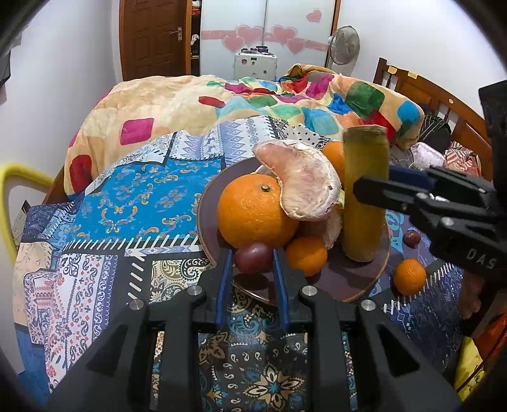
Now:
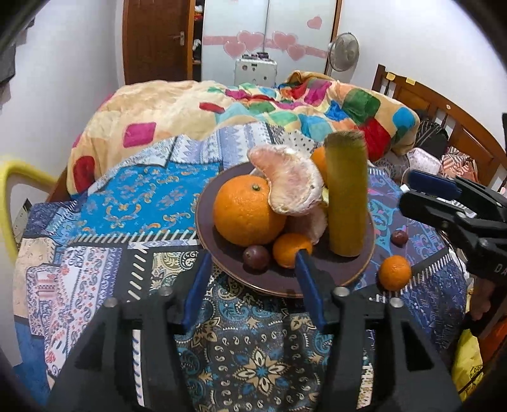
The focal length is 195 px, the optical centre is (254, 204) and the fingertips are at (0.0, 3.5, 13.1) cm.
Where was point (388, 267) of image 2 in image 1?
[403, 270]
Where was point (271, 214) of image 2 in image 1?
[283, 218]
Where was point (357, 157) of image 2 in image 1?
[379, 154]
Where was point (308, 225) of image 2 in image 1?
[323, 229]
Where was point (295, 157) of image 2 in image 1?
[308, 154]
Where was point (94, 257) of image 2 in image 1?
[89, 266]
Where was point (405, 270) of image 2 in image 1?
[420, 272]
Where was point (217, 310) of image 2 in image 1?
[225, 324]
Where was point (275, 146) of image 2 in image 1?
[283, 141]
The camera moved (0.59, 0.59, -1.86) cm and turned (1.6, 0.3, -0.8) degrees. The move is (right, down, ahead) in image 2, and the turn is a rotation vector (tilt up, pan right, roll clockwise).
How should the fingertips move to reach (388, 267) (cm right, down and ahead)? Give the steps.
Match in image 1: (403, 270)
Lens distortion: too large to triangulate
Depth ≈ 14.7 cm
Right of the camera ≈ 12.8 cm
Down from the camera ≈ 6.0 cm
From the fingertips = (right, down, depth) - fingertips = (12.8, 6.0, 14.7) - (0.0, 3.5, 13.1) = (12.8, 2.5, 1.6) cm
If I closed now, would that point be between the fingertips? no
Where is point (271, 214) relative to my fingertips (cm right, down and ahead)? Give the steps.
Match in image 1: (283, 218)
Lens distortion: small
Corrected for the turn = (283, 218) rotated by (-1.6, -0.3, 0.8) degrees = (282, 224)
Parallax in x = 282 - 271 = 11 px
Pixels from centre = 282 - 254 = 28 px
Depth = (focal length · move right - pixels from centre · move ahead) / parallax = (195 · 0.59 - 28 · (-1.86)) / 11 = (115.05 - (-52.08)) / 11 = 167.13 / 11 = 15.2 cm
Right of the camera = (x - centre x) · depth / focal length = (271 - 254) · 15.2 / 195 = 1.3 cm
Down from the camera = (y - centre y) · depth / focal length = (214 - 204) · 15.2 / 195 = 0.8 cm
From the fingertips = (right, down, depth) - fingertips = (1.3, 0.8, 15.2) - (0.0, 3.5, 13.1) = (1.3, -2.7, 2.1) cm
If I closed now, would that point be between the fingertips? no
